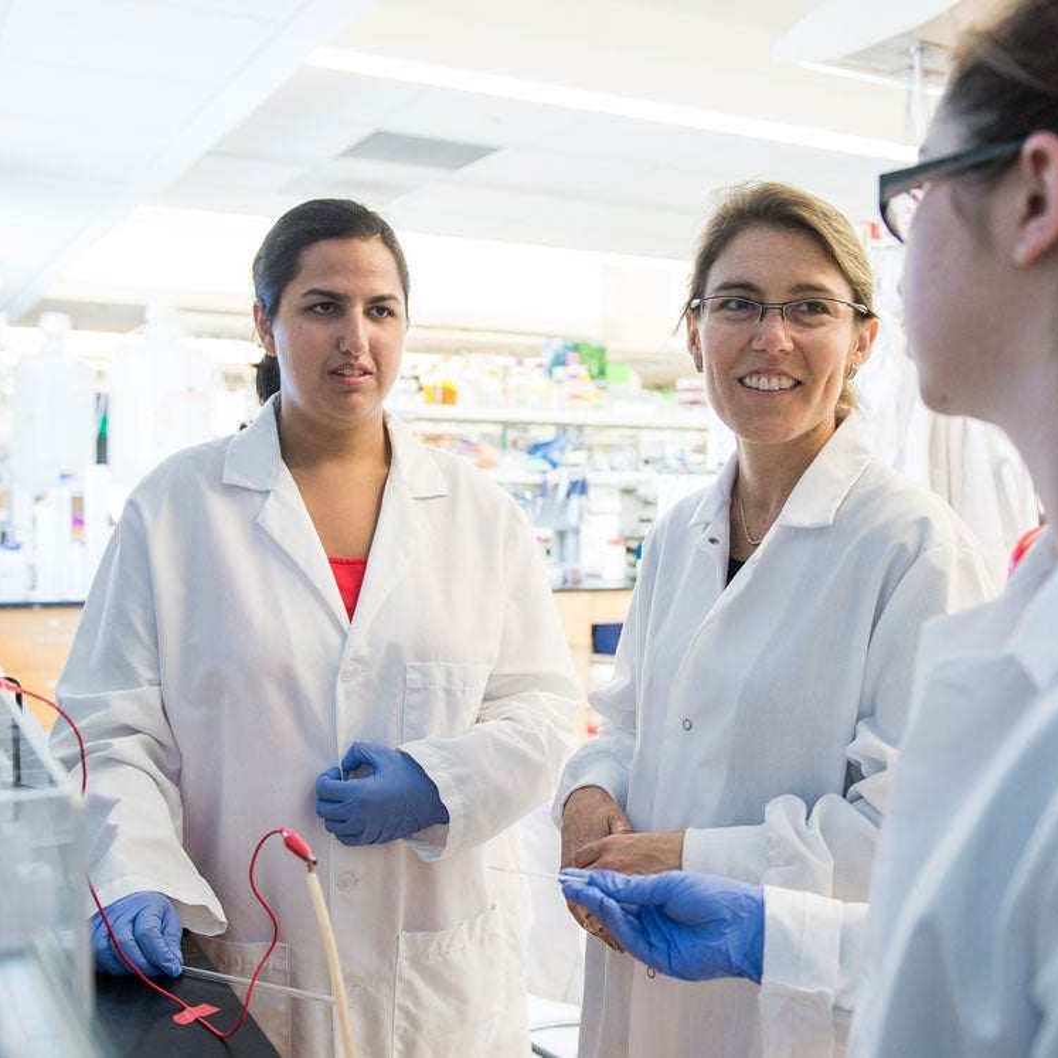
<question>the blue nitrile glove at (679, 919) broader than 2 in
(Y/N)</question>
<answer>Y</answer>
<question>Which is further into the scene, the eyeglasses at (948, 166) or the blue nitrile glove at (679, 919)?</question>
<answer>blue nitrile glove</answer>
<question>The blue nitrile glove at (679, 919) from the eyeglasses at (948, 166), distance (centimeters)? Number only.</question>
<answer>63.8</answer>
